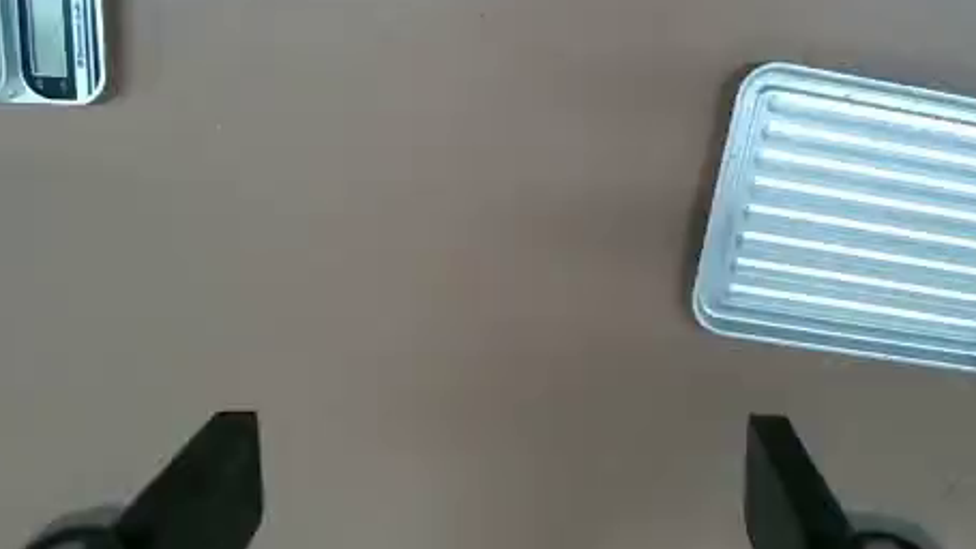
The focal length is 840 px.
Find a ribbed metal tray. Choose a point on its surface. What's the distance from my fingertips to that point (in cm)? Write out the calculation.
Where the fingertips would meet: pixel (508, 427), depth ≈ 15.6 cm
Ribbed metal tray: pixel (884, 226), depth ≈ 60.2 cm
Ahead = object depth - fingertip depth = 60.2 - 15.6 = 44.6 cm
Right of the fingertips ≈ 24.9 cm
Down from the fingertips ≈ -0.1 cm
Straight-line distance = √(ahead² + right² + down²) = √(44.6² + 24.9² + (-0.1)²) = 51.1 cm
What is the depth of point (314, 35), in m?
0.55
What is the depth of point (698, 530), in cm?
64.4
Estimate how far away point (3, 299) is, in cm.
57.2
